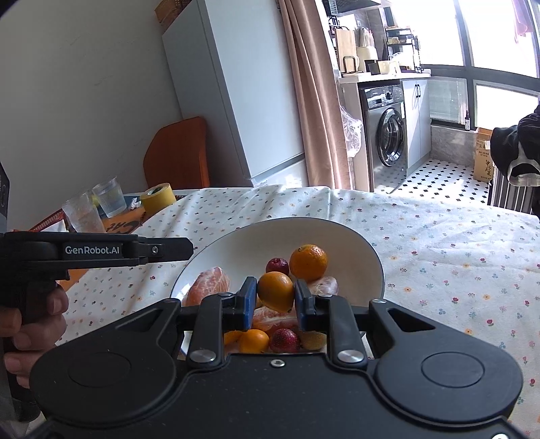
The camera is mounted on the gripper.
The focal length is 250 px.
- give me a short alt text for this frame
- Black gripper picking produce from a white dish on a speckled tabletop.
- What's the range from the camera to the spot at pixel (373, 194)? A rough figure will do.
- 397 mm, roughly.
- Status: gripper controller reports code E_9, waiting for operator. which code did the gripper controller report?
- Code E_9
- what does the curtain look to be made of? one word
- Fabric
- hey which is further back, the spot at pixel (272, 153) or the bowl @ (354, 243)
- The spot at pixel (272, 153) is further.
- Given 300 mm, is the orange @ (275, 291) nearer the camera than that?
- yes
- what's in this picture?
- A black gripper holds a round orange-brown item over a white dish of produce on a table, with a washing machine and a large window in the background.
